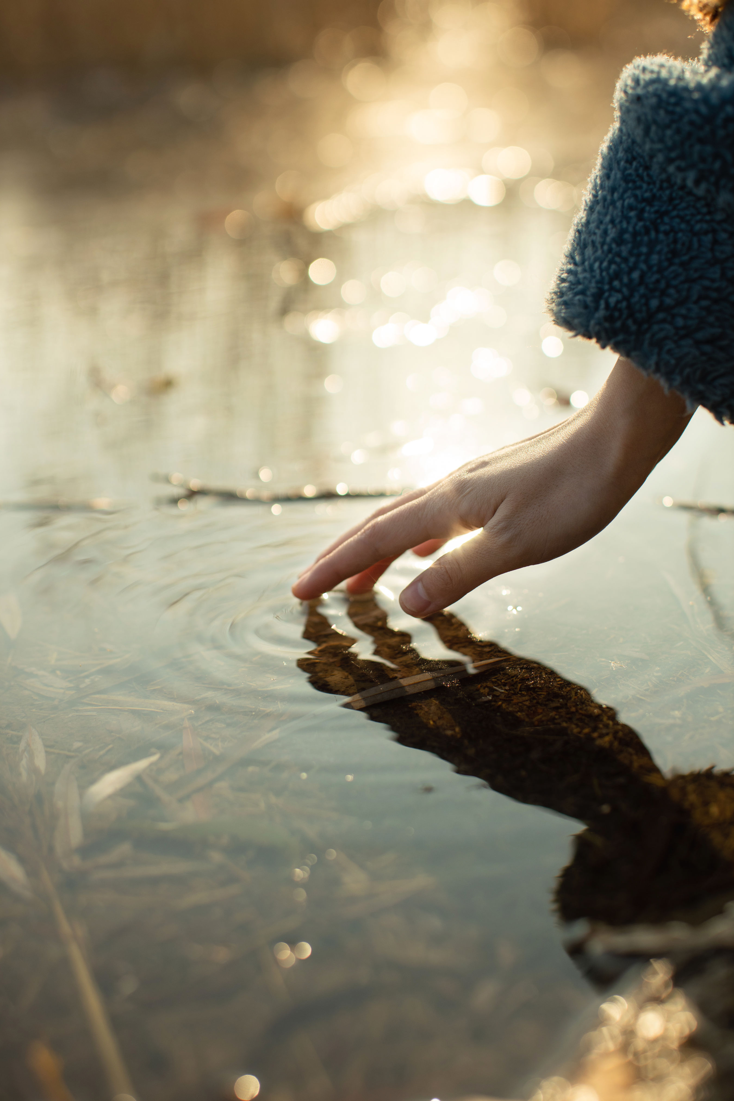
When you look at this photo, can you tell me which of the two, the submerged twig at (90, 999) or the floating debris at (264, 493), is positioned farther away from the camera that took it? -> the floating debris
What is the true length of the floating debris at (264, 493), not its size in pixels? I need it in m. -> 0.167 meters
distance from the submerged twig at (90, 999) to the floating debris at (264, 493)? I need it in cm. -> 39.7 centimeters
